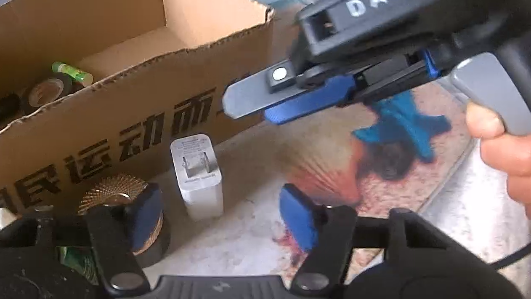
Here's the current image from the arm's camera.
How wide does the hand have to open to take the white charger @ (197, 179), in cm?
2.9 centimeters
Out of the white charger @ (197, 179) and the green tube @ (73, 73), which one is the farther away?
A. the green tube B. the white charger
A
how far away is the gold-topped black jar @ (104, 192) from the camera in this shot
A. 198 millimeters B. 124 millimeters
A
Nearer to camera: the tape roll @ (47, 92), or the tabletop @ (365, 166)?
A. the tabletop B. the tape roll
A
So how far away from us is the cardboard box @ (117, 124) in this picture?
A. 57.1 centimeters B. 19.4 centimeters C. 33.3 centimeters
B
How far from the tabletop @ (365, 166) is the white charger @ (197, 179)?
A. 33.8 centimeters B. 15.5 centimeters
B
